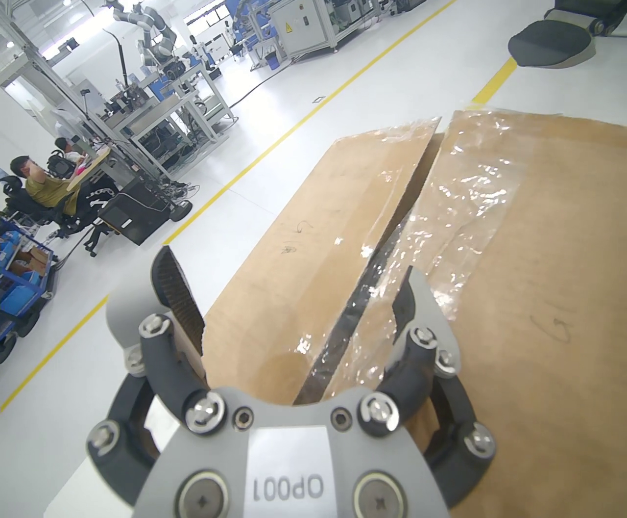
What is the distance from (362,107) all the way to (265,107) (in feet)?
5.746

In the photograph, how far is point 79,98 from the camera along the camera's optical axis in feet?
8.179

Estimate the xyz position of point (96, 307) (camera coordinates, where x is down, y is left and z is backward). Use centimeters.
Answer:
(45.7, 177.3, -198.3)

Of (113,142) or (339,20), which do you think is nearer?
(113,142)

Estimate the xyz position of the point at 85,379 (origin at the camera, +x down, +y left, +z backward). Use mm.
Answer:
(844, 1443, -1491)

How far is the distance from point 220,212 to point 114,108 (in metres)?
2.695

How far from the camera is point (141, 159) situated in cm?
290.1

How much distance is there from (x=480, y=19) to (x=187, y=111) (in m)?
3.725

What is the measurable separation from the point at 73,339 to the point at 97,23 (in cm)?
550.8

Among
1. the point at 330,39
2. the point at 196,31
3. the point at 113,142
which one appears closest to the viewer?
the point at 113,142

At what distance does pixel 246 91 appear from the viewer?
431.5cm

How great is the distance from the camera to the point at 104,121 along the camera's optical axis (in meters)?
2.843

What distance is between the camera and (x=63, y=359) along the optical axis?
5.716ft

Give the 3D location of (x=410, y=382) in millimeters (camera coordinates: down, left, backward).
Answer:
(34, -30, -60)

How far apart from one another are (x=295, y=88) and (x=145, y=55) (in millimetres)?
2261

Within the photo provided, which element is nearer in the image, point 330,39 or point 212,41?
point 330,39

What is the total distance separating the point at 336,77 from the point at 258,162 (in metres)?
1.571

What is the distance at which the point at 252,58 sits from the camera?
17.435ft

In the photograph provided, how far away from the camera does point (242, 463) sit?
0.050m

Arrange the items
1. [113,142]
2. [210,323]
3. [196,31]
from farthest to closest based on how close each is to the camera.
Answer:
1. [196,31]
2. [113,142]
3. [210,323]

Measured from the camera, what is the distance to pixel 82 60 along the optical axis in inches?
156.70

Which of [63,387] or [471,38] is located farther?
[471,38]

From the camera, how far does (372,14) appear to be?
3319 millimetres
